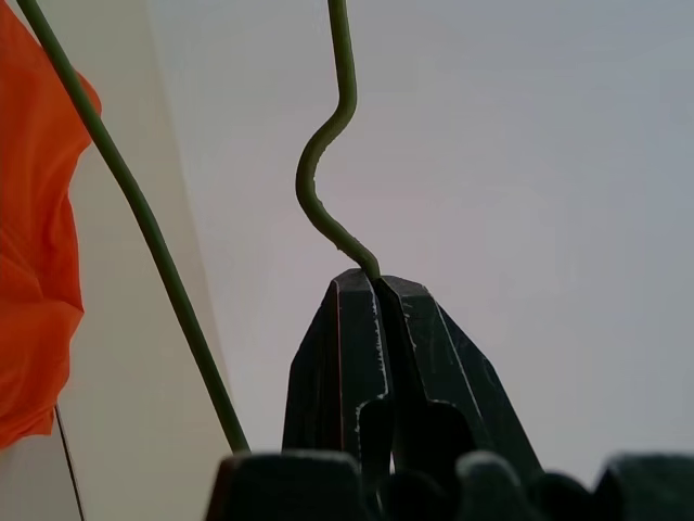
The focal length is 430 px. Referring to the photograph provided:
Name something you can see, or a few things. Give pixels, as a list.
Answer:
- bent wire [307,166]

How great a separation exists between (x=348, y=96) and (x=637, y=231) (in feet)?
1.937

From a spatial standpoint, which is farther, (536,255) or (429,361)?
(536,255)

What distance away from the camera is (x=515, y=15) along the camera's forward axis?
1.789 feet

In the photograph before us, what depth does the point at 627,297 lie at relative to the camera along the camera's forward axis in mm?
546

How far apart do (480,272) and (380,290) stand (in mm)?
506

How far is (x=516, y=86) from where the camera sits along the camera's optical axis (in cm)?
54.8

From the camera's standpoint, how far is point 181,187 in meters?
0.571

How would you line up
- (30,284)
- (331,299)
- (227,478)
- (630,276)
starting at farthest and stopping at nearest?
(630,276) > (30,284) > (331,299) > (227,478)

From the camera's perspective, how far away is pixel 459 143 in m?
0.554

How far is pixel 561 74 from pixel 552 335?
338mm

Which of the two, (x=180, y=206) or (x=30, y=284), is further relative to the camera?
(x=180, y=206)

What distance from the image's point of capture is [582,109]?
0.544m

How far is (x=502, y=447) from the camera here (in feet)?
0.194

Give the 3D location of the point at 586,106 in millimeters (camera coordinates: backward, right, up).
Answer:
(-544, 312, 194)

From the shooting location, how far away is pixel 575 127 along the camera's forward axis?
0.545 metres

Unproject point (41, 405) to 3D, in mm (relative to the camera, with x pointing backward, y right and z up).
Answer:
(-225, -161, -79)

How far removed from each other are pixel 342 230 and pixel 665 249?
61.2 cm
